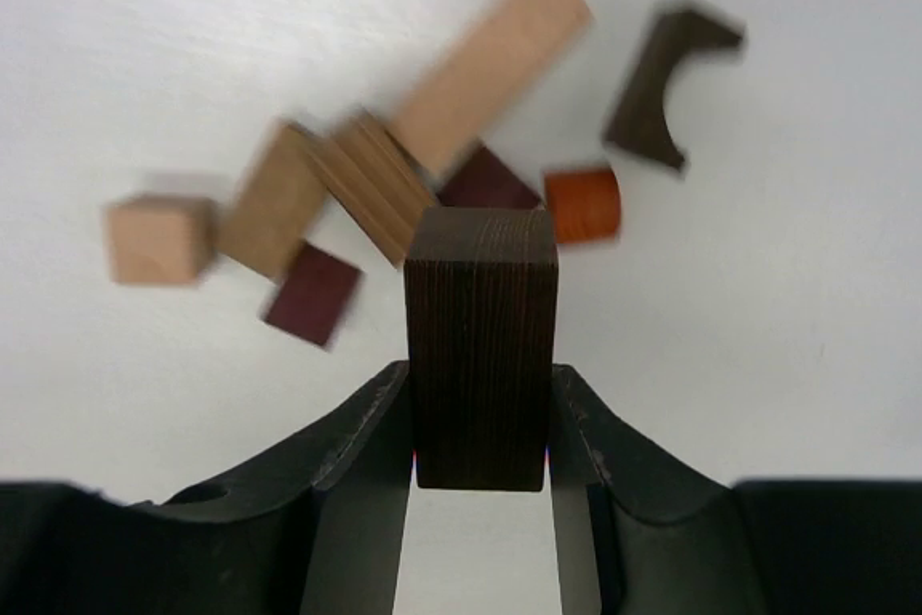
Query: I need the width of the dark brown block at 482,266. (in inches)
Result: 1.1 in
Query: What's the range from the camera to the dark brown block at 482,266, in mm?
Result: 115 mm
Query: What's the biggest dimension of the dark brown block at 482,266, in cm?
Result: 6.2 cm
